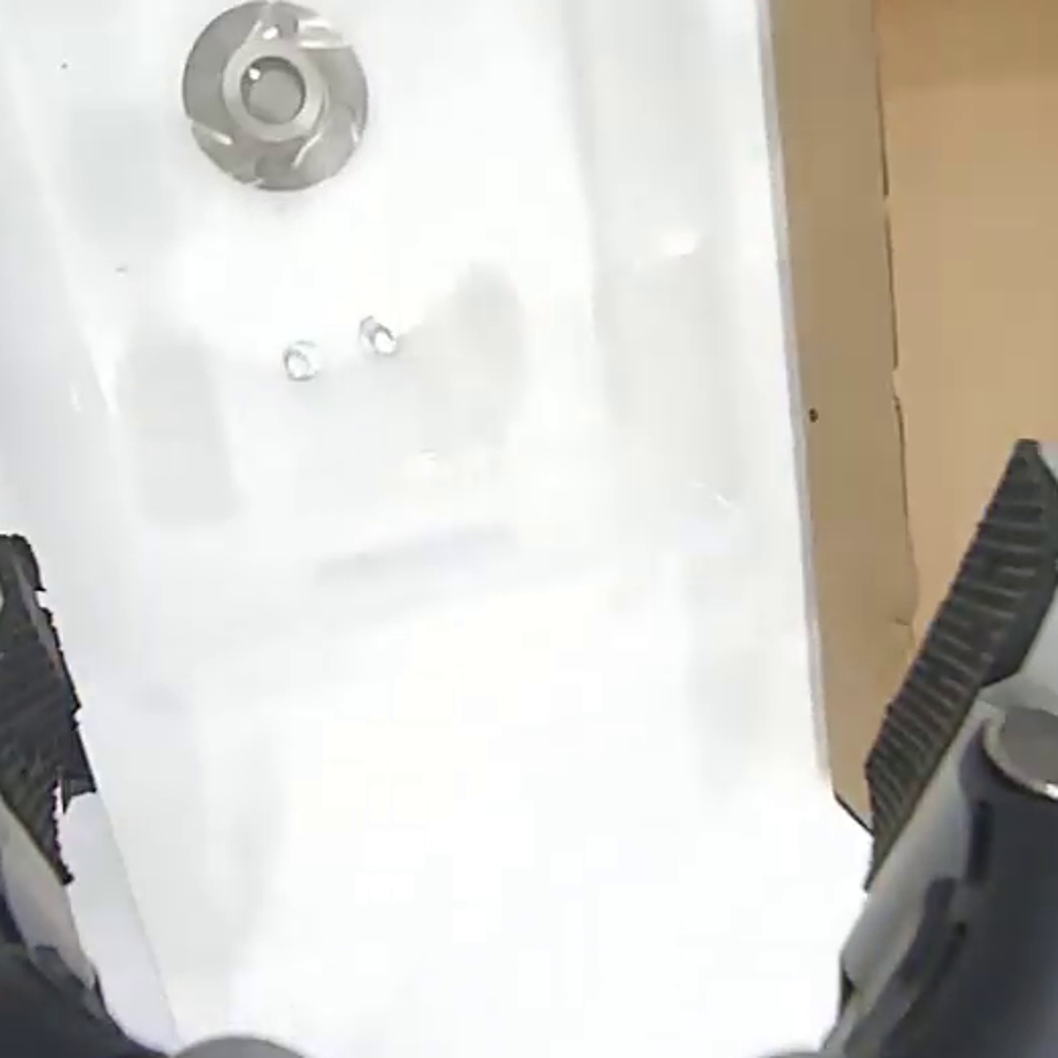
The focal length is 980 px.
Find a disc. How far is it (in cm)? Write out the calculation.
Pixel: (275, 94)
Edges: (275, 1), (275, 191)
Apparent span = 191 − 1 = 190 px
Actual span ≈ 5.7 cm
Distance = focal length × actual span ÷ apparent span = 980 × 5.7 ÷ 190 = 29.4 cm
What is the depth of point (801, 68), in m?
0.315
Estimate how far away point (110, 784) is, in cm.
35.2
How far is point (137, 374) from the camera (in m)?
0.320
